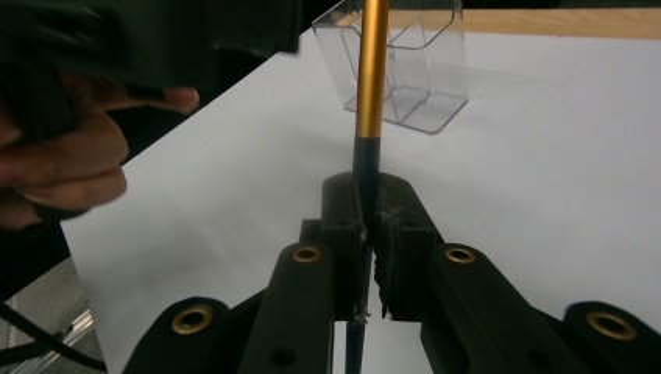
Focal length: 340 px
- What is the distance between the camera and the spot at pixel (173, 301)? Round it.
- It's 28 centimetres away.
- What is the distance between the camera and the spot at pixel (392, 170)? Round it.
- It's 30 centimetres away.
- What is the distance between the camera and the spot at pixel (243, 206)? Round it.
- It's 33 centimetres away.
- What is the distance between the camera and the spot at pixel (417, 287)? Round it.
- It's 8 centimetres away.
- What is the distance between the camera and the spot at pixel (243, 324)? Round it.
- It's 6 centimetres away.
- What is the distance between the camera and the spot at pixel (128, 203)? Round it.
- It's 41 centimetres away.
